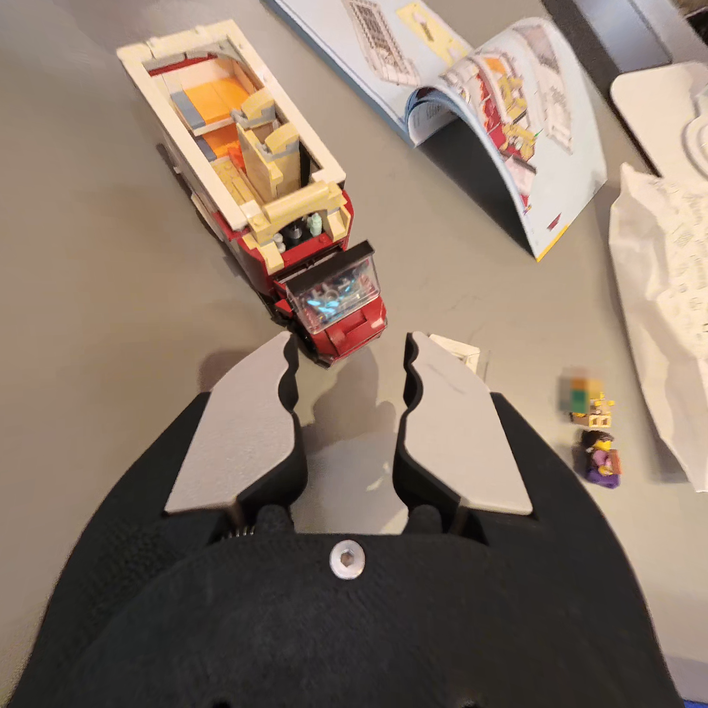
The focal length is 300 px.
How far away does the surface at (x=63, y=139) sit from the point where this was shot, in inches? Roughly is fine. 8 inches
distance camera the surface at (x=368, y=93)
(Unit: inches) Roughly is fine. 10 inches
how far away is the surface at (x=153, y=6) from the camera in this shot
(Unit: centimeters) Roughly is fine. 24 centimeters
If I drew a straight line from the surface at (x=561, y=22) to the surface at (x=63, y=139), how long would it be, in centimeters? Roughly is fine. 48 centimeters
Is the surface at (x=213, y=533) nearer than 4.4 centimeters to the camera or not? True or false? False
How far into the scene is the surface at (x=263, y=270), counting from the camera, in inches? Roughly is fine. 6 inches
